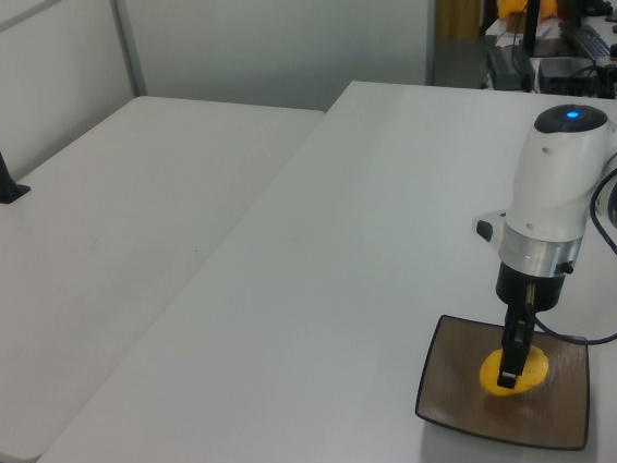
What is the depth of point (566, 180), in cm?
68.8
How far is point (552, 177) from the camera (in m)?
0.691
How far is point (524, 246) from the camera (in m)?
0.743
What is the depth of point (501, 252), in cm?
78.0
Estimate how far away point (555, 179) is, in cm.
69.0
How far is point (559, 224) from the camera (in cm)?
71.9
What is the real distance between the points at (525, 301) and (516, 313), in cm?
2.2
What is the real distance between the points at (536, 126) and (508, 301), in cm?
21.2
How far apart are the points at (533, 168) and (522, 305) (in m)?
0.173
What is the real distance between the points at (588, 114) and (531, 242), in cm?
14.6
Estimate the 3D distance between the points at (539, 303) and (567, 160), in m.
0.183
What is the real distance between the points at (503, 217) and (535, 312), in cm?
11.9
